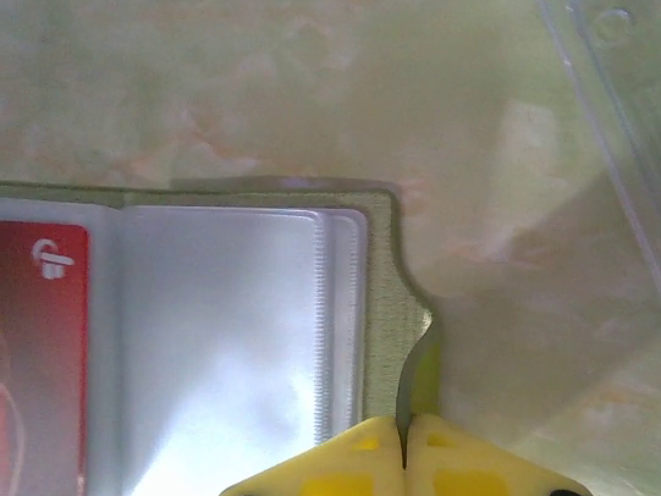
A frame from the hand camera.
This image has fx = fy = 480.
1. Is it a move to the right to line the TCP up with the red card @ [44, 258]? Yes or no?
no
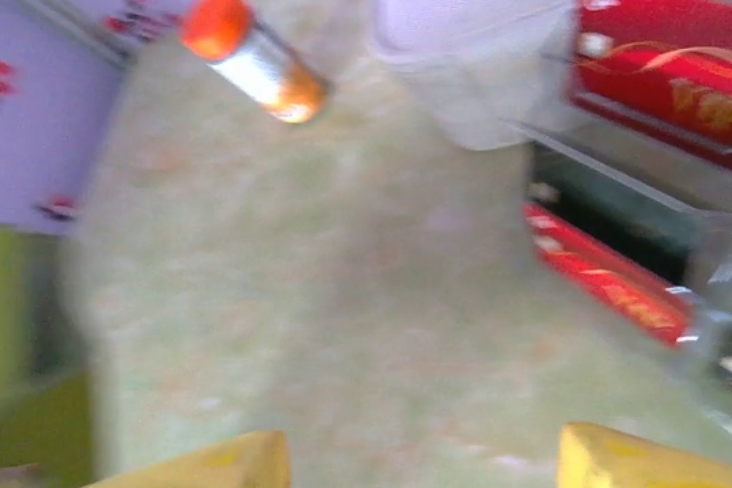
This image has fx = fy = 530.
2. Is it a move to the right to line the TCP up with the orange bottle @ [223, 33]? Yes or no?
no
